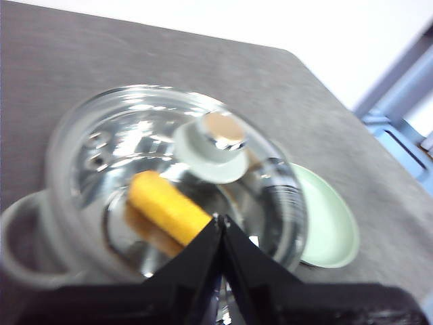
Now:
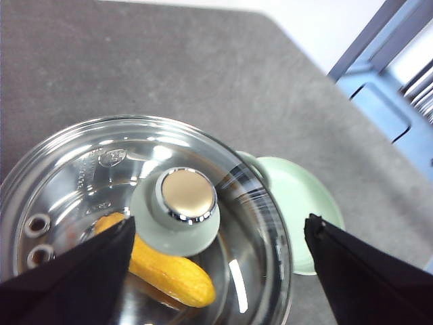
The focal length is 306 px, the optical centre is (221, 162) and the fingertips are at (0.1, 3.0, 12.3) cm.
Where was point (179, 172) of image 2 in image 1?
[217, 115]
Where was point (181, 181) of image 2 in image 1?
[218, 120]
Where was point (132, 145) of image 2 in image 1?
[176, 118]
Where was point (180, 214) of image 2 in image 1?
[216, 142]
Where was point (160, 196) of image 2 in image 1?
[200, 129]
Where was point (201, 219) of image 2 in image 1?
[232, 148]
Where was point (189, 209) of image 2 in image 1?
[224, 137]
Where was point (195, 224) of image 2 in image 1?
[227, 152]
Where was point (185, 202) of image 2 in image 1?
[221, 134]
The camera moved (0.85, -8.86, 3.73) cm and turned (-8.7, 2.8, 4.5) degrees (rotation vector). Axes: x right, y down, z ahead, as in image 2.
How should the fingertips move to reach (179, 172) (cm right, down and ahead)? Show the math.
In image 1: (217, 115)
Lens distortion: small
Without the rotation = (217, 115) rotated by (8.7, -2.8, -4.5) degrees = (196, 67)
Disparity in y = 67 − 172 = -105 px
Pixels from centre = 67 − 162 = -95 px
Depth = (focal length × move down − pixels from centre × move ahead) / disparity = (306 × (-8.86) − (-95) × 3.73) / (-105) = (-2711.16 − (-354.35)) / (-105) = -2356.81 / (-105) = 22.4 cm
Right of the camera = (x − centre x) × depth / focal length = (179 − 221) × 22.4 / 306 = -3.1 cm
Down from the camera = (y − centre y) × depth / focal length = (172 − 162) × 22.4 / 306 = 0.7 cm
Offset = (right, down, depth) − fingertips = (-3.1, 0.7, 22.4) − (0.1, 3.0, 12.3) = (-3.2, -2.3, 10.1) cm
Would closing now pinch that exact spot? no
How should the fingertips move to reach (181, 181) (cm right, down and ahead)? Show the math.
In image 1: (218, 120)
Lens distortion: small
Without the rotation = (218, 120) rotated by (8.7, -2.8, -4.5) degrees = (197, 72)
Disparity in y = 72 − 181 = -109 px
Pixels from centre = 72 − 162 = -90 px
Depth = (focal length × move down − pixels from centre × move ahead) / disparity = (306 × (-8.86) − (-90) × 3.73) / (-109) = (-2711.16 − (-335.7)) / (-109) = -2375.46 / (-109) = 21.8 cm
Right of the camera = (x − centre x) × depth / focal length = (181 − 221) × 21.8 / 306 = -2.8 cm
Down from the camera = (y − centre y) × depth / focal length = (181 − 162) × 21.8 / 306 = 1.4 cm
Offset = (right, down, depth) − fingertips = (-2.8, 1.4, 21.8) − (0.1, 3.0, 12.3) = (-2.9, -1.6, 9.5) cm
Would closing now pinch that exact spot? no
